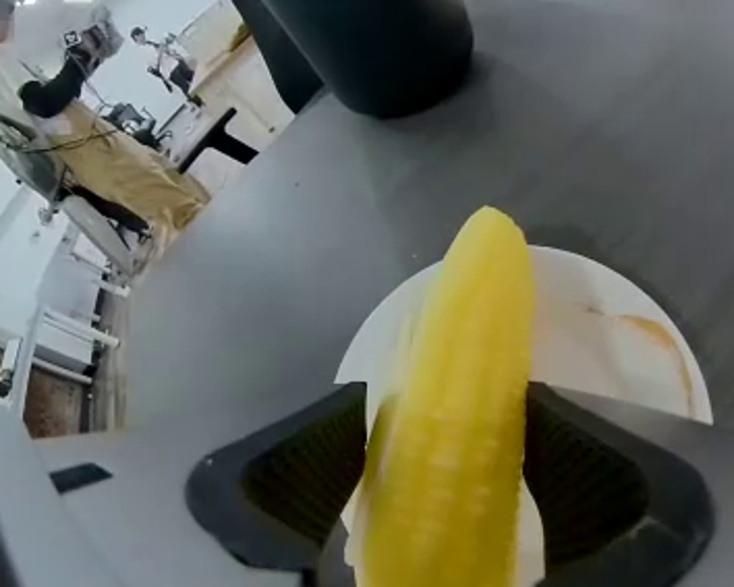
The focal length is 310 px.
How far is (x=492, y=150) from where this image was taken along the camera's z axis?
163 millimetres

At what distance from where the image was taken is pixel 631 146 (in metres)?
0.112

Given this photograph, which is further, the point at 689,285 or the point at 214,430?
the point at 214,430

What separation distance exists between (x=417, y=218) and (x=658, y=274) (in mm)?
128

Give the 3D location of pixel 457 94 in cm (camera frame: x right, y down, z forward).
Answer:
(6.2, -14.8, 19.7)

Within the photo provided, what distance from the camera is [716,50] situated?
81 millimetres

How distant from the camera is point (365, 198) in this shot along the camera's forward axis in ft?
0.683

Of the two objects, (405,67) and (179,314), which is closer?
(405,67)

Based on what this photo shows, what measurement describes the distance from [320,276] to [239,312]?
3.18 inches

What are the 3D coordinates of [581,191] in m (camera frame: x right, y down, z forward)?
(0.104, -0.048, 0.124)

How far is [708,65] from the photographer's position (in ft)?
0.279

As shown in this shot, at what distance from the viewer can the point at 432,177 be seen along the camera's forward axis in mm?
182

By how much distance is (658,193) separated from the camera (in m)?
0.099

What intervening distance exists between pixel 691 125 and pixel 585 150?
0.063m

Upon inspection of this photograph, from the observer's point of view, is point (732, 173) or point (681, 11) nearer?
point (732, 173)

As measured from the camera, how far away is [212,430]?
220 mm

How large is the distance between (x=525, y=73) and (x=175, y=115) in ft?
22.354
